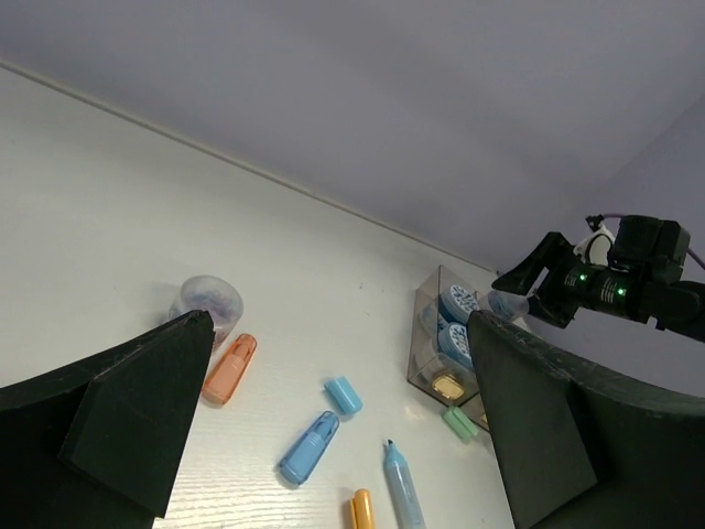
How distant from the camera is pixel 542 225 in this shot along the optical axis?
0.99 metres

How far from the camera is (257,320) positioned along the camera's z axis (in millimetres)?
477

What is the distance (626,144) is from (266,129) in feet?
2.35

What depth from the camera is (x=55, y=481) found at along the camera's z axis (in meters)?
0.07

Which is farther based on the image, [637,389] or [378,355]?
[378,355]

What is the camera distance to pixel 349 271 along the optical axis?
65.6 centimetres

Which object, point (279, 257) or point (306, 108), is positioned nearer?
point (279, 257)

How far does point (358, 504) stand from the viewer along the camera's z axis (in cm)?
37.6

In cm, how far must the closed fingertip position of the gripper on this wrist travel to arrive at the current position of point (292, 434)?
29.3

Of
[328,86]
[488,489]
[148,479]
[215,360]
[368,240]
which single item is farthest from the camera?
[368,240]

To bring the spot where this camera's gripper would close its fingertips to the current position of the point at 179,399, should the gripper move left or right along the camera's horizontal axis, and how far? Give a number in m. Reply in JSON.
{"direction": "left", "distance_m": 0.045}

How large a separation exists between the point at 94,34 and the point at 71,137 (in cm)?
15.4

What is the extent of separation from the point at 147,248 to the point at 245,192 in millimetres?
215

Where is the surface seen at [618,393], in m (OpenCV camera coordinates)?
(0.045, 0.021, 0.073)

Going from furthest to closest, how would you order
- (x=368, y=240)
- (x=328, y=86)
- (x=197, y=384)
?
(x=368, y=240) → (x=328, y=86) → (x=197, y=384)

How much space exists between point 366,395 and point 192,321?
388 mm

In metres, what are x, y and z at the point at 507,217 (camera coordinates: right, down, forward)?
(0.335, -0.118, 0.950)

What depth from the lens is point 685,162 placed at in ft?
2.64

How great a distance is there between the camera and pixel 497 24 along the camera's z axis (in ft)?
2.12

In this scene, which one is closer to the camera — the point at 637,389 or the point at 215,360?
the point at 637,389

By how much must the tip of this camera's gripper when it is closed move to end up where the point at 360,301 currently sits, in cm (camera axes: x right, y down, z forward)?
(1.3, 2.7, 47.0)

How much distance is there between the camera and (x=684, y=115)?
828 mm

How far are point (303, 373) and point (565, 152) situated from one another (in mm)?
702

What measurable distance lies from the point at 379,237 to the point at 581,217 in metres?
0.48

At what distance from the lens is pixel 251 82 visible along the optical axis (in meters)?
0.64

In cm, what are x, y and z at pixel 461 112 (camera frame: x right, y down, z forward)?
(18.2, -27.3, 74.2)

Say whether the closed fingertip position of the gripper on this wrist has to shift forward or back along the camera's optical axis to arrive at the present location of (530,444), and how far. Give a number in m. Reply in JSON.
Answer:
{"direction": "back", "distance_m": 0.051}
